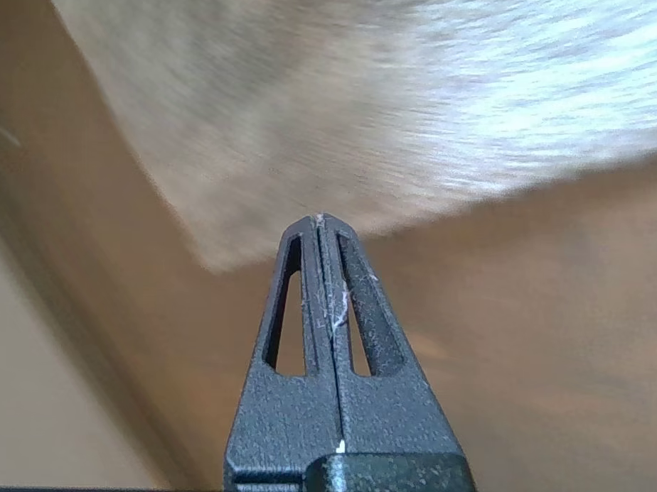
Question: Compute the depth of the point at x=621, y=478 in camera coordinates. Roughly is fine.
Answer: 35 cm

Question: Which is closer to where the photo was taken from, the point at x=143, y=468 or the point at x=635, y=189?
Answer: the point at x=635, y=189

Question: How much extra depth does the point at x=637, y=417 have over the point at x=656, y=152? Roughly is fine.
Answer: 7 cm

Question: So how far is the point at x=621, y=478 from the point at x=59, y=407? Roughly is fine.
Answer: 78 cm

Question: Say how far the point at x=143, y=468 is from the point at x=96, y=28. Roughly is fine.
Answer: 76 cm

